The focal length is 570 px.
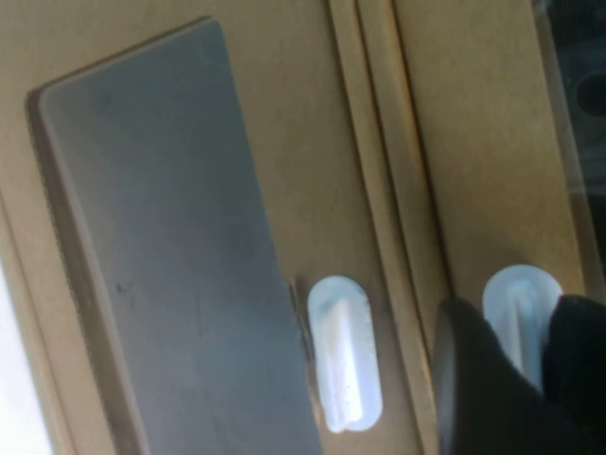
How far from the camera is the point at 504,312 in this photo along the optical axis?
0.124 meters

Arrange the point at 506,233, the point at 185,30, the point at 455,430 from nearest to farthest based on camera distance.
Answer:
1. the point at 455,430
2. the point at 506,233
3. the point at 185,30

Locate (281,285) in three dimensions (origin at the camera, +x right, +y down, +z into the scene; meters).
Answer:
(-0.004, 0.014, 0.159)

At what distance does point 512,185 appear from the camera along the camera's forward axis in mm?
128

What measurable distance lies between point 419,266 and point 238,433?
0.080 metres

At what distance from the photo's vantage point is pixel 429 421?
0.141m

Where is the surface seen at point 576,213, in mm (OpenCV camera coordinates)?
(61, -4, 126)

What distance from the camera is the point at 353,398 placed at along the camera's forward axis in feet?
0.476

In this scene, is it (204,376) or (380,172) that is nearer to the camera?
(380,172)

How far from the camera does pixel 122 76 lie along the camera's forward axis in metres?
0.170

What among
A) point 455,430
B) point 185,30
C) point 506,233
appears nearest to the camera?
point 455,430

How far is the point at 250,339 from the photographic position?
0.548 ft

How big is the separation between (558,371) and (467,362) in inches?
1.42

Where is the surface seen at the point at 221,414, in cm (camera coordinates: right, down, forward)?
(-2.3, 5.6, 17.7)

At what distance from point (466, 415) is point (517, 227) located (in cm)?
6.6

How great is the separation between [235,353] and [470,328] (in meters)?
0.088

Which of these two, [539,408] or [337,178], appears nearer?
[539,408]

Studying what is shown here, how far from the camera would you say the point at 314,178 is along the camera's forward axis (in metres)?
0.146

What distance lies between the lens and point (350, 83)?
138mm

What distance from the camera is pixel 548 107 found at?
0.124 metres

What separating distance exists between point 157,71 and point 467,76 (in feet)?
0.284

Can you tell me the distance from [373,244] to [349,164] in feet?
0.068
